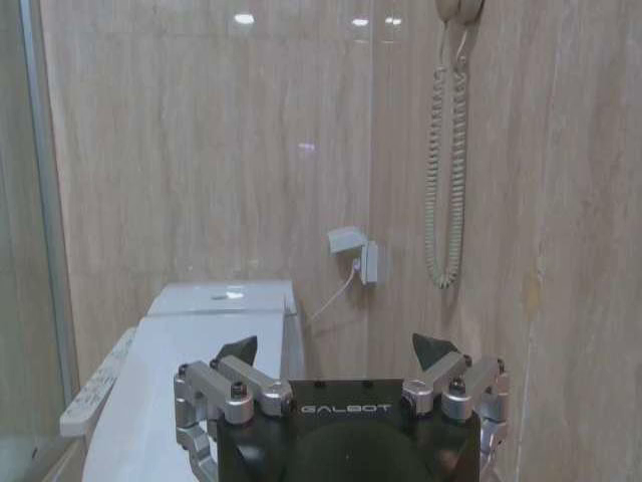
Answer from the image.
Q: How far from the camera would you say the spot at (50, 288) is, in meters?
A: ~1.134 m.
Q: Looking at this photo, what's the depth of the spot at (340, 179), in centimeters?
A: ~116.9 cm.
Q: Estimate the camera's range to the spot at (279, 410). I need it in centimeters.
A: ~13.8 cm.
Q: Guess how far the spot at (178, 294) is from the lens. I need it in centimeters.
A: ~97.6 cm.
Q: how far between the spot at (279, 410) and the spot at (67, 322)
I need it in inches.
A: ~54.6 in.
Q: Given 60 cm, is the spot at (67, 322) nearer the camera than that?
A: No.
